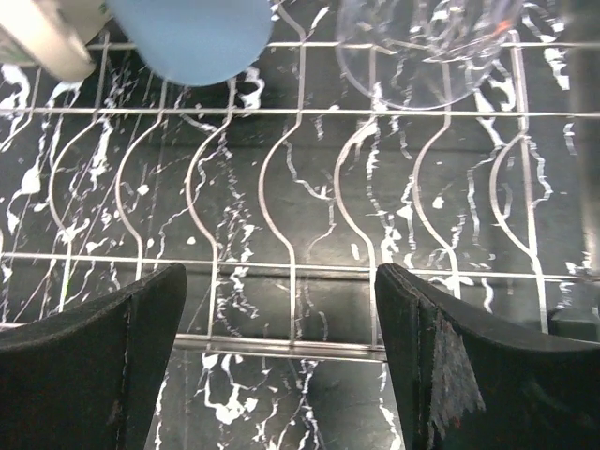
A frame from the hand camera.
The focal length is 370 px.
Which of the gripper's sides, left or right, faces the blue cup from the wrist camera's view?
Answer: left
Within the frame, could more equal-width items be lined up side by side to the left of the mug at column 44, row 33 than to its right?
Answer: no
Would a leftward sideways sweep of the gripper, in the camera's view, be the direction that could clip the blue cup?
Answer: yes
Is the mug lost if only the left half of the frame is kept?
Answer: no
